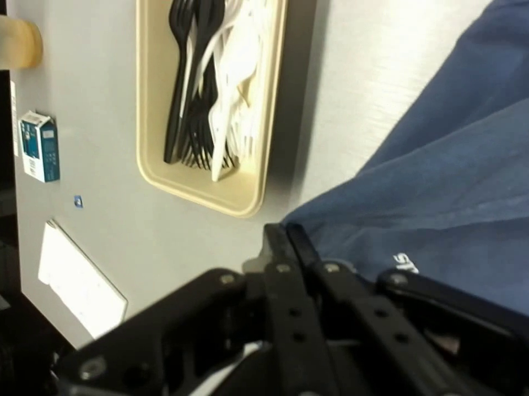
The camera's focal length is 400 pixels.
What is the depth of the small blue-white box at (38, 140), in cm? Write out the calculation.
True size ≈ 10.3 cm
Endpoints: (36, 112), (42, 181)
Size in pixels = √((42 - 36)² + (181 - 112)²) = 69 px
Distance from the camera = focal length × true size / size in pixels = 400 × 10.3 / 69 = 59.7 cm
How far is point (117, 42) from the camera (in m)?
0.474
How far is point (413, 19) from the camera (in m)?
0.275
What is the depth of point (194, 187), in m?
0.394
